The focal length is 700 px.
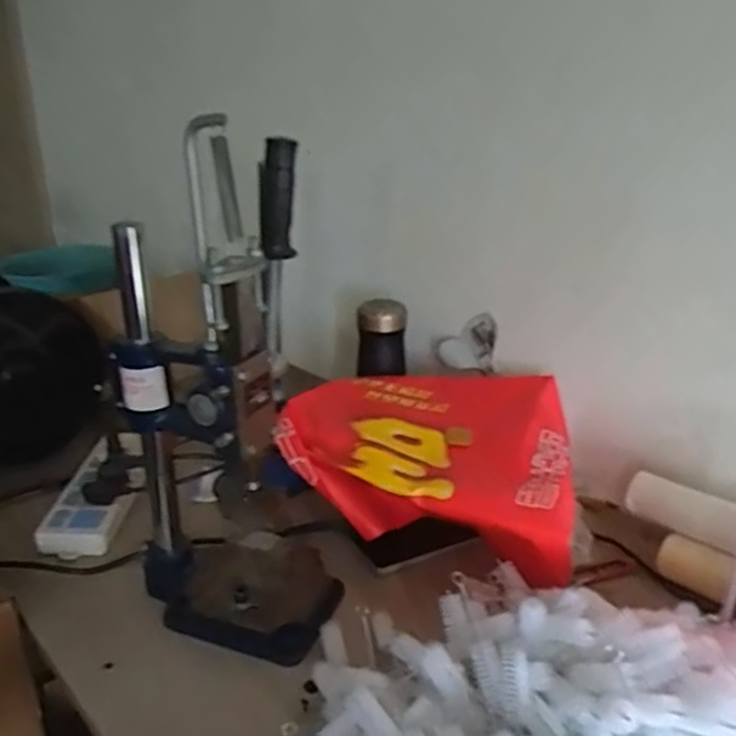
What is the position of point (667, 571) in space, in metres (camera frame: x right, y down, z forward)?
(0.320, 0.217, 0.749)

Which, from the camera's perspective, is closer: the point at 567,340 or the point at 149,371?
the point at 149,371

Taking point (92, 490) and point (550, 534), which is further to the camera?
point (92, 490)

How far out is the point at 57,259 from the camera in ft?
5.80

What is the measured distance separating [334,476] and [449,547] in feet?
0.50

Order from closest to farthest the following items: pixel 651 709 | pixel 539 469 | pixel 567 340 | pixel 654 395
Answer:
pixel 651 709 < pixel 539 469 < pixel 654 395 < pixel 567 340

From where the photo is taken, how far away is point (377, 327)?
3.257 ft

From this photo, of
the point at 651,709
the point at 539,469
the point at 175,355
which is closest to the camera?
the point at 651,709

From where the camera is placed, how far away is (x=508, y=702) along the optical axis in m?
0.51

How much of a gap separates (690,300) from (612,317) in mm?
115

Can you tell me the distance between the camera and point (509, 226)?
91.3cm

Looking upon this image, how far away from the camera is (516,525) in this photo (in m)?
0.66

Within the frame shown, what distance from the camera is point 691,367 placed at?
80.3cm

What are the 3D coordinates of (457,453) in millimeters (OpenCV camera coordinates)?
(102, 98, 805)

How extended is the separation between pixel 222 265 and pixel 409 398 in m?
0.41

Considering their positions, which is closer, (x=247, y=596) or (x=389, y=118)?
(x=247, y=596)

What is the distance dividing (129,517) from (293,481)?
0.683ft

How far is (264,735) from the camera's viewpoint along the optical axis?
56.5cm

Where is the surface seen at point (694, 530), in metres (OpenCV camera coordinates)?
(0.344, 0.171, 0.741)

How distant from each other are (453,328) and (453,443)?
276 millimetres

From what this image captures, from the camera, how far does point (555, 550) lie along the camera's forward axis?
2.137ft

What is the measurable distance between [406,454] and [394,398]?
0.15 meters

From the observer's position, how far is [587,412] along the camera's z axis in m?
0.91
